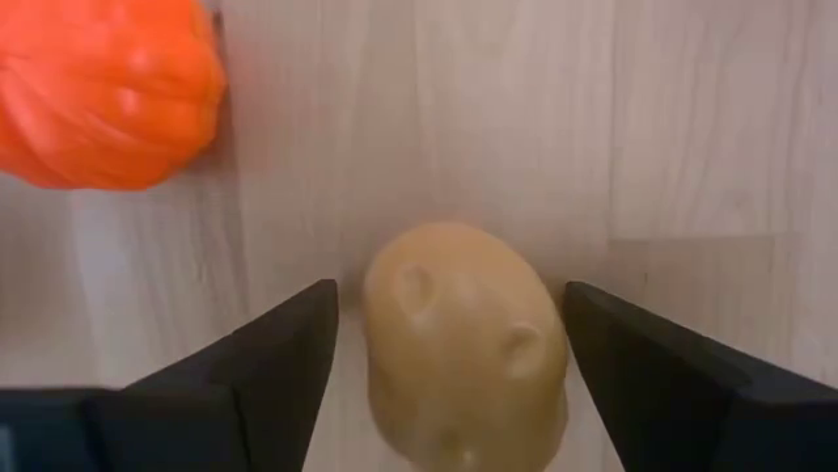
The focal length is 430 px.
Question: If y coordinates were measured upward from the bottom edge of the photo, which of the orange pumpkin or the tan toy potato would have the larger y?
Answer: the orange pumpkin

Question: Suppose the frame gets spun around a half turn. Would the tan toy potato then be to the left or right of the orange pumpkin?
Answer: left

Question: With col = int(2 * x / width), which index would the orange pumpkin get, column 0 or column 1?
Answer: column 0

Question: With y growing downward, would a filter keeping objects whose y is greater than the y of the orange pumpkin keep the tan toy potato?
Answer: yes

